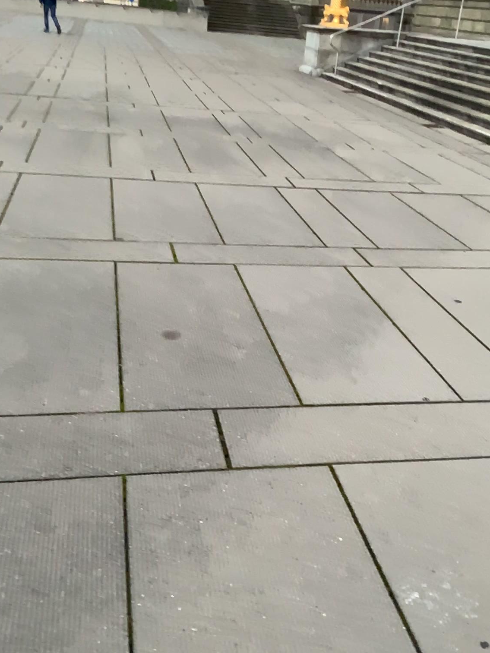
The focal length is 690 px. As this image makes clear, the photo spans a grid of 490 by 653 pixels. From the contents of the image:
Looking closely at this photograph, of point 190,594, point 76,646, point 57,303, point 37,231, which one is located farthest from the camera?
point 37,231

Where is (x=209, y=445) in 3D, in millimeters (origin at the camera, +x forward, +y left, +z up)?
(2558, 132, -442)

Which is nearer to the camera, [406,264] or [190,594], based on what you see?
[190,594]

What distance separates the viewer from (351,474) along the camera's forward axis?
8.11 feet

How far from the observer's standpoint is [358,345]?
343 cm

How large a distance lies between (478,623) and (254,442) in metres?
1.01

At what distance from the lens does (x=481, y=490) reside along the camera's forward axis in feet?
8.00

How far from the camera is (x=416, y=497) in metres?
2.38

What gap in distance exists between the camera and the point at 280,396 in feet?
9.58

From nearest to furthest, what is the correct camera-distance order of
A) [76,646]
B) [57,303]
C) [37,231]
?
[76,646] → [57,303] → [37,231]

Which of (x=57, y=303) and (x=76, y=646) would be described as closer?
(x=76, y=646)

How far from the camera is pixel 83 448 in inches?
97.2

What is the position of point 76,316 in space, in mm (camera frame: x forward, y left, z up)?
(3437, 837, 52)

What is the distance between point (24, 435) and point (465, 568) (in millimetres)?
1562

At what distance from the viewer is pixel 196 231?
15.6 ft

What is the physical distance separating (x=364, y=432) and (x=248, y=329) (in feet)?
3.19

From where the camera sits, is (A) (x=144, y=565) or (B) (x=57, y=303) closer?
(A) (x=144, y=565)

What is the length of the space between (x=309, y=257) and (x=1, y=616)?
3.17 metres

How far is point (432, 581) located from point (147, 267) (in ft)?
8.61

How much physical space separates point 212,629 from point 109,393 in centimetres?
122

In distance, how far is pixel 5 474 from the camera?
7.54 ft

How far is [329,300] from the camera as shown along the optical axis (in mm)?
3925

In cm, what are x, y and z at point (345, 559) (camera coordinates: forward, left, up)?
(208, -30, -70)
